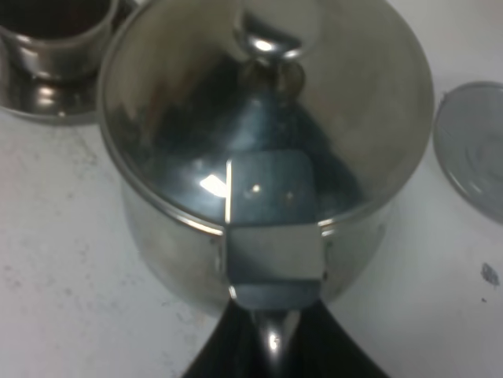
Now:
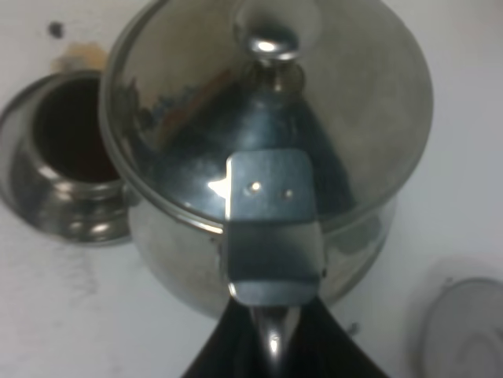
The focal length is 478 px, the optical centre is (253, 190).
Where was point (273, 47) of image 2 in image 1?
moved
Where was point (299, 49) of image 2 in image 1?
moved
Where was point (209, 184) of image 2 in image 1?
moved
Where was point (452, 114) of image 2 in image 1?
out of view
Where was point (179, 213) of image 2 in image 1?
moved
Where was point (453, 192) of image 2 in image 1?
[424, 21]
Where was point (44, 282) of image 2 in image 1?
[41, 164]
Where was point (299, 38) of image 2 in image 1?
moved
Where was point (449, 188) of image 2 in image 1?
[419, 18]
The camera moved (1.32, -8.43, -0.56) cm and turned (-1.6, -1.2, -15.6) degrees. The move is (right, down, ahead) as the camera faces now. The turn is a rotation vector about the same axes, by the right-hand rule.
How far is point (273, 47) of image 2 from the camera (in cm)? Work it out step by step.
In image 1: it moved, so can't triangulate
Estimated depth ≈ 11.6 cm
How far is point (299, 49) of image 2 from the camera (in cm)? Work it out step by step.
In image 1: it moved, so can't triangulate
Estimated depth ≈ 11.6 cm
